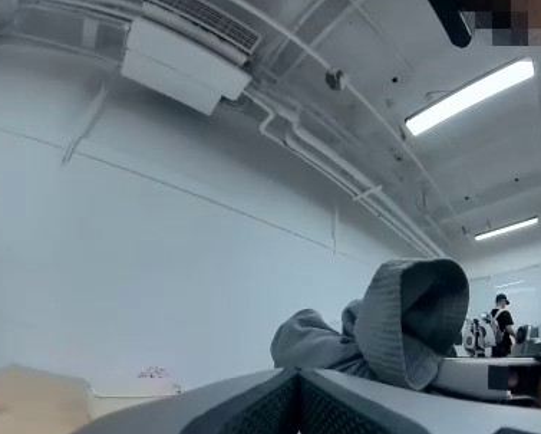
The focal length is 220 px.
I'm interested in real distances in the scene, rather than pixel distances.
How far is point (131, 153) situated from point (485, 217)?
601.9cm

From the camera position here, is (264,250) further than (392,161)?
No

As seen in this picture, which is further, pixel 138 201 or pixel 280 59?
pixel 280 59

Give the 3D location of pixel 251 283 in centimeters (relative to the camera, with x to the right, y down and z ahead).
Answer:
(-16.5, 55.3, 175.9)

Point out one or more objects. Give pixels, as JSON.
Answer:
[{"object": "cloth", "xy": [409, 321]}]

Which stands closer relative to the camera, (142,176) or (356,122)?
(142,176)

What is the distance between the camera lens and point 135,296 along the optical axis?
1.27m

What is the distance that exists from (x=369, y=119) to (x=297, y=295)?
92.84 inches

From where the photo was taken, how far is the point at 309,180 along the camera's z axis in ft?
8.98

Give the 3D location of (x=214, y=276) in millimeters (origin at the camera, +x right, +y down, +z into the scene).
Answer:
(-438, 446, 1615)

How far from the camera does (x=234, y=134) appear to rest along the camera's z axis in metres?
2.34

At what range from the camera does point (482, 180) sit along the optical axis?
9.751 feet

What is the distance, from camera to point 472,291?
3.40 m

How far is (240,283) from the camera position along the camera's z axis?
170.6 centimetres

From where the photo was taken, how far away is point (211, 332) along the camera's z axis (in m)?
1.42

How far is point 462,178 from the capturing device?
3.13 m

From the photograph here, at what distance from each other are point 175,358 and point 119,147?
164.1cm

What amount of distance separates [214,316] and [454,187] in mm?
4530
